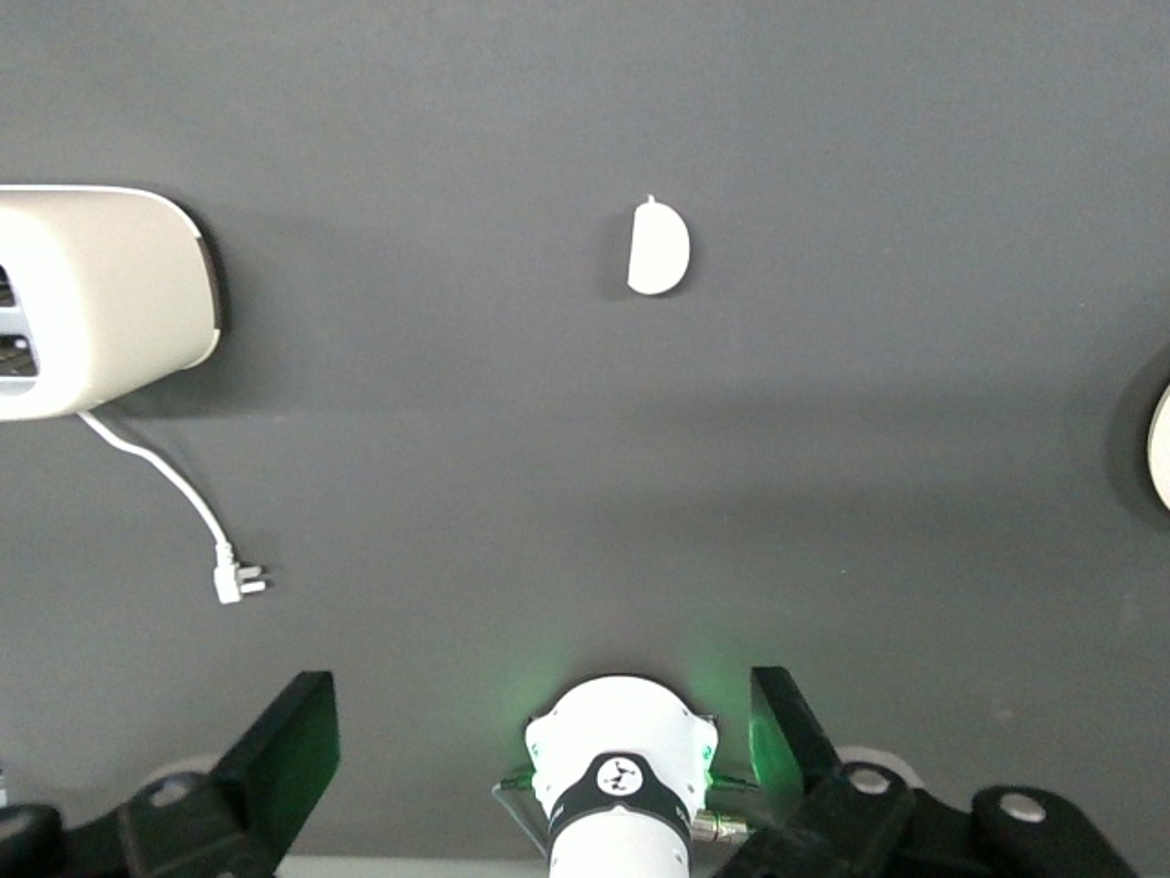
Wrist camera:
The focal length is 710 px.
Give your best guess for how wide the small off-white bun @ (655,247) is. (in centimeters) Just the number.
4.4
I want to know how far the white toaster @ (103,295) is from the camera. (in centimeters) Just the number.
42.7
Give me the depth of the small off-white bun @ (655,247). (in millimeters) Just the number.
508
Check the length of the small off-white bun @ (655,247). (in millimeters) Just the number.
67
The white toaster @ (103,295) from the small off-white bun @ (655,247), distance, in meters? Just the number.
0.356
